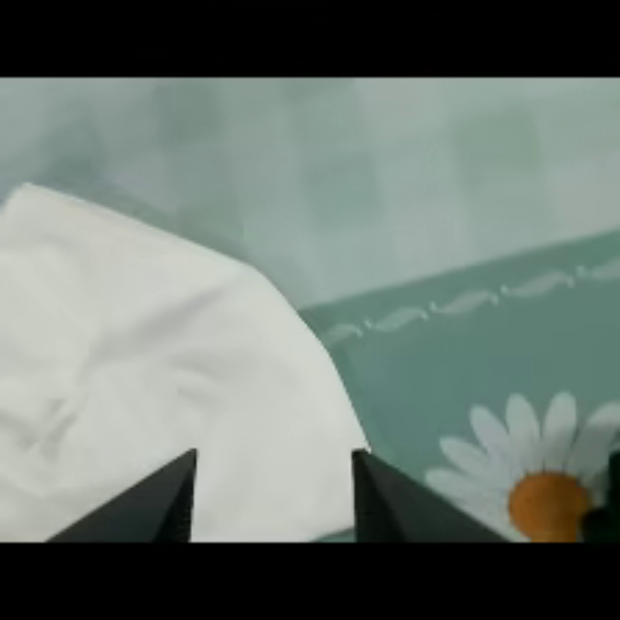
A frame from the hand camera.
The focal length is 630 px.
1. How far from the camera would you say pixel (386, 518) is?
158 millimetres
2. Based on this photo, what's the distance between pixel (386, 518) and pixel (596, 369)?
202 millimetres
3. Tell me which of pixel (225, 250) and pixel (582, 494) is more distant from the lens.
pixel (225, 250)
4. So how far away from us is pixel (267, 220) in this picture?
363 millimetres
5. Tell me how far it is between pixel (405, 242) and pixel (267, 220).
80 millimetres
